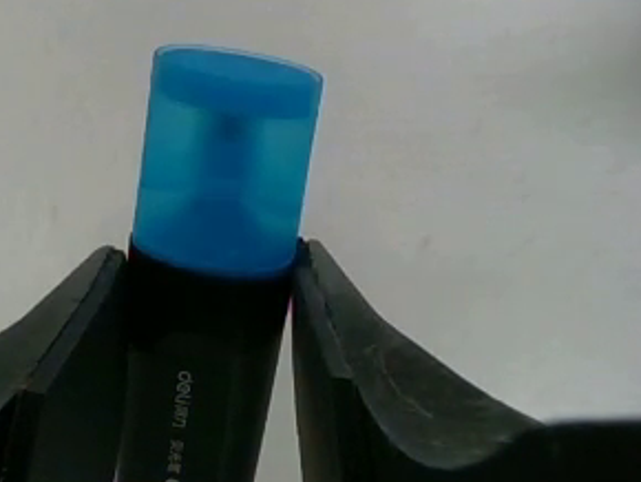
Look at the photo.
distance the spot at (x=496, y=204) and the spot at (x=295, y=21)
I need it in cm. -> Approx. 8.9 centimeters
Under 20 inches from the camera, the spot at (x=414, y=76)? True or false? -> True
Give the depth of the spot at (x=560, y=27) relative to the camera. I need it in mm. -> Approx. 276 millimeters
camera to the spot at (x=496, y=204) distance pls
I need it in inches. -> Approx. 11.4 inches
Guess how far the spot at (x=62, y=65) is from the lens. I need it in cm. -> Approx. 30.1 centimeters
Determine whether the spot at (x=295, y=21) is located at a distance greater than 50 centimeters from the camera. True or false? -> False
